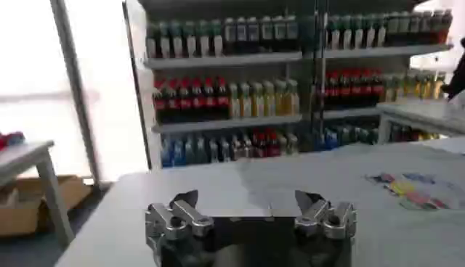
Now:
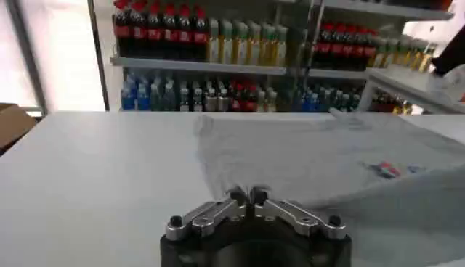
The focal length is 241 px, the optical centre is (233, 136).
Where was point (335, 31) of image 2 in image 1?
[341, 76]
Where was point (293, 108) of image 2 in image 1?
[315, 148]
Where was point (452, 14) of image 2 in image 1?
[450, 44]
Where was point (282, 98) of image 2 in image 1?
[302, 141]
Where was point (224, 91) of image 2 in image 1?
[249, 142]
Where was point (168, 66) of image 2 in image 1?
[199, 127]
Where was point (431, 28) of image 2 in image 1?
[436, 59]
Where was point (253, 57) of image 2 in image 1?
[271, 110]
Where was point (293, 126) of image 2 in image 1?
[305, 164]
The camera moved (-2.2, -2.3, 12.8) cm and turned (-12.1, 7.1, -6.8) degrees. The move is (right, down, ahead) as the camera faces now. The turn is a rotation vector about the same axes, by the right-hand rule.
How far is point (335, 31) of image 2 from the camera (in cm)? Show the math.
Match in image 1: (341, 76)
Lens distortion: small
With the camera's turn undone = (341, 76) rotated by (12.1, -7.1, 6.8) degrees = (322, 35)
Shift in x = 322 - 335 = -13 px
Pixels from centre = 322 - 233 = 89 px
Depth = (focal length × move right - pixels from centre × move ahead) / shift = (241 × (-2.2) - 89 × 12.8) / (-13) = (-530.2 - 1139.2) / (-13) = -1669.4 / (-13) = 128.4 cm
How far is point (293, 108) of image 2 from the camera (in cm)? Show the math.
Match in image 1: (315, 148)
Lens distortion: small
With the camera's turn undone = (315, 148) rotated by (12.1, -7.1, 6.8) degrees = (284, 105)
Shift in x = 284 - 293 = -9 px, too small to triangulate
Depth ≈ 133.1 cm
